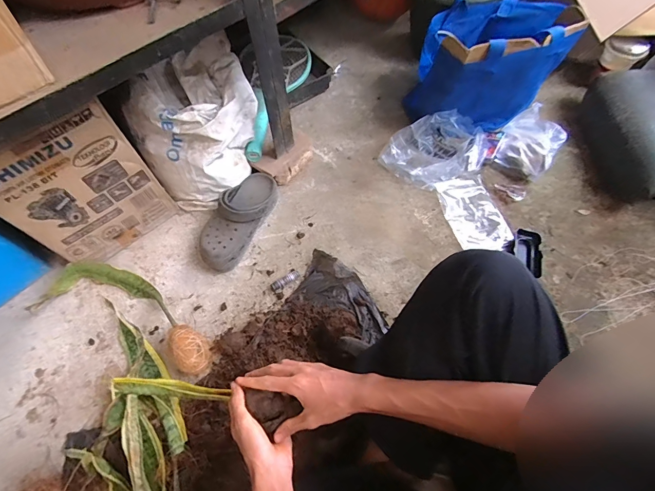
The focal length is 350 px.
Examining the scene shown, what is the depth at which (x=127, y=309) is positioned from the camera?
0.700 m

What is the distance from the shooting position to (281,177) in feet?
2.687

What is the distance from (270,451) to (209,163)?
1.750 feet

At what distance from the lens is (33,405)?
2.033ft

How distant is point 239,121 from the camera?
0.722m

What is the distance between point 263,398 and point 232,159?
0.507 metres

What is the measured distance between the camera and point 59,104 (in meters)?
0.420

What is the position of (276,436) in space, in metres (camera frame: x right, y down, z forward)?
(-0.067, 0.249, 0.452)

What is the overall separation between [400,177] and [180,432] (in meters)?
0.684

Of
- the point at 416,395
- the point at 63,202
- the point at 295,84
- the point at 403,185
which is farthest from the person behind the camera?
the point at 295,84

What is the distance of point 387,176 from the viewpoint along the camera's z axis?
84.2 centimetres

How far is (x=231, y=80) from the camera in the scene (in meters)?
0.698

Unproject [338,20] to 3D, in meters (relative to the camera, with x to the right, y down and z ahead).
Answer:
(0.030, -0.681, 1.068)

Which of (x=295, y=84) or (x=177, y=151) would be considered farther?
(x=295, y=84)

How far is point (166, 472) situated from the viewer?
0.554 m

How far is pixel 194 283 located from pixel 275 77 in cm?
43.4

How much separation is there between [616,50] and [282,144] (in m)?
0.847

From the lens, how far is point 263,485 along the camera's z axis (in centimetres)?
40.3

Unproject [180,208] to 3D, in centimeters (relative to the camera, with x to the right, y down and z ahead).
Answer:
(-34.2, -8.5, 80.1)

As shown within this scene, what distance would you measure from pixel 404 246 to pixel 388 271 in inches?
2.69

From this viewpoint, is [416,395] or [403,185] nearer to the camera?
[416,395]

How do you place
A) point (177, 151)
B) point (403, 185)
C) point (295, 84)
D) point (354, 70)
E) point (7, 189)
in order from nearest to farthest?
point (7, 189) → point (177, 151) → point (403, 185) → point (295, 84) → point (354, 70)

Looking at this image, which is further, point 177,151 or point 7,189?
point 177,151
